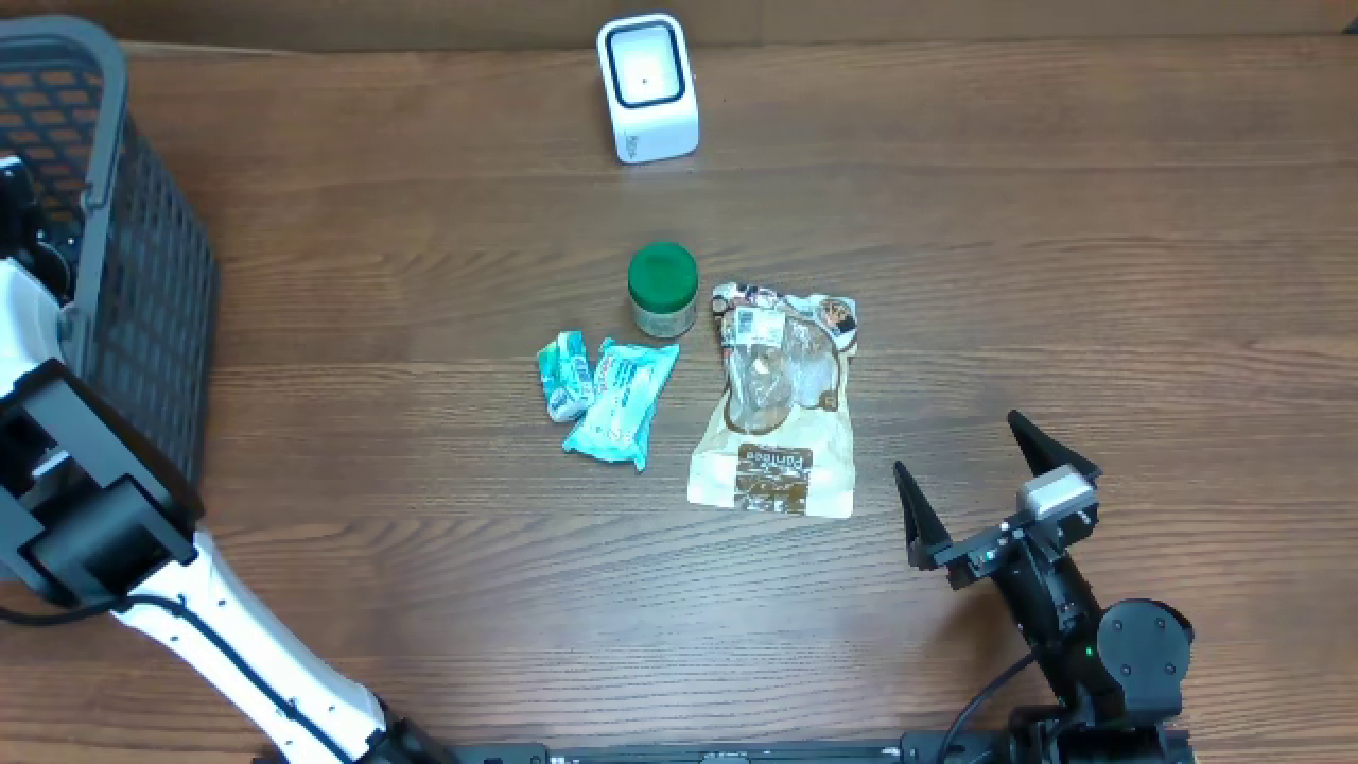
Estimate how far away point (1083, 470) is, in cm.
69.1
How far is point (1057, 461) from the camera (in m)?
0.702
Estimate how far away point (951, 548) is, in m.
0.680
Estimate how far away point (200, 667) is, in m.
0.606
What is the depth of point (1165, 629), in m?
0.590
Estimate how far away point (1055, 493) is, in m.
0.734
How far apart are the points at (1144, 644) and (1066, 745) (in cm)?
10.0
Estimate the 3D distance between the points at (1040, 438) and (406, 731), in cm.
51.0
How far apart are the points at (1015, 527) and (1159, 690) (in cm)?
14.1
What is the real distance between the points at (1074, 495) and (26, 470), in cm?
68.9
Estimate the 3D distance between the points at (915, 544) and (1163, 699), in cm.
20.3
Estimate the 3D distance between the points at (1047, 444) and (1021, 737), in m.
0.213
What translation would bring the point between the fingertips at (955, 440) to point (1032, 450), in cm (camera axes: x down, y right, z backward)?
0.8, 5.9, -0.1
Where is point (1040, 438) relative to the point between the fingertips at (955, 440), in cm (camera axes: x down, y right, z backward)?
-0.3, 5.6, 2.4
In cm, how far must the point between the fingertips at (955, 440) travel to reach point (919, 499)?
6.4
